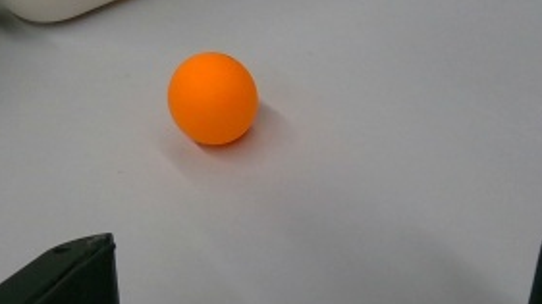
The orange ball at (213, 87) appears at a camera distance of 6.9 in.
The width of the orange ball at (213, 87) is 1.5 in.
